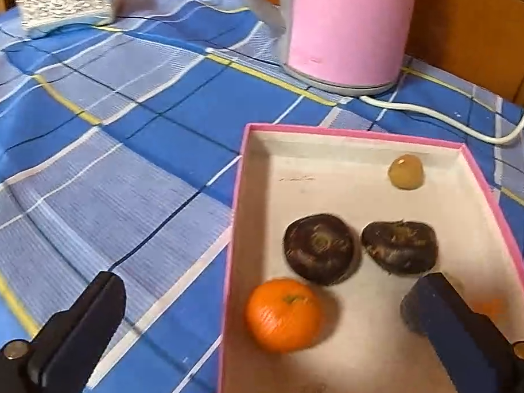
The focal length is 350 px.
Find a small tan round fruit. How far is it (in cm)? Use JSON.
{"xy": [406, 171], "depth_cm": 25.9}
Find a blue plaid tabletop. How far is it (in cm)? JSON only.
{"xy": [89, 173], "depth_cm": 26.0}
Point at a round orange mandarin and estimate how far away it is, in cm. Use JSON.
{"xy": [284, 315], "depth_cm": 15.5}
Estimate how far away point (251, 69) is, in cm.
38.0
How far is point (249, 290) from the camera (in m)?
0.194
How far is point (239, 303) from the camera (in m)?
0.181
